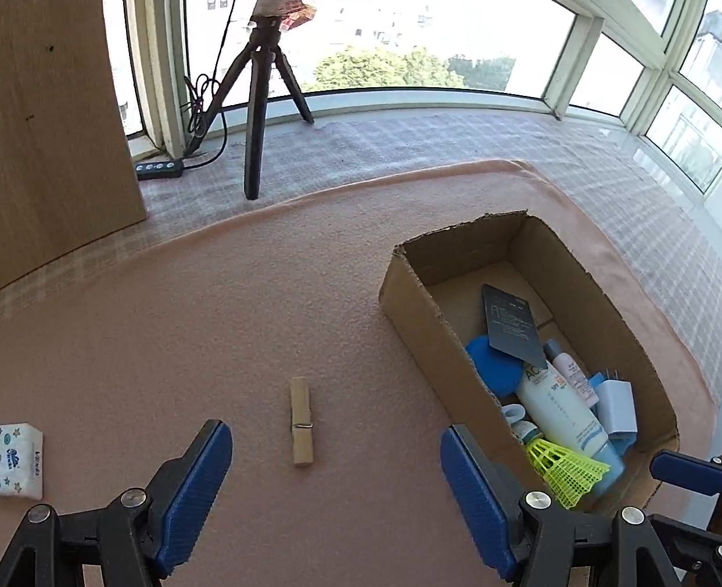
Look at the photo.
The wooden clothespin @ (300, 422) appears at a camera distance of 21.7 centimeters.
The power strip @ (160, 168) is at a depth of 35.5 centimeters.
The distance separating the cardboard box @ (395, 304) and the power strip @ (160, 168) is roughly 31.5 centimeters.
In camera coordinates, the cardboard box @ (395, 304) has a depth of 26.5 centimeters.
The camera depth at the spot at (89, 455) is 17.7 centimeters.
The estimated distance from the wooden clothespin @ (300, 422) to the black tripod @ (256, 107) is 29.6 centimeters.
The difference in camera distance, the black tripod @ (256, 107) minus the spot at (417, 286), is 8.8 centimeters.
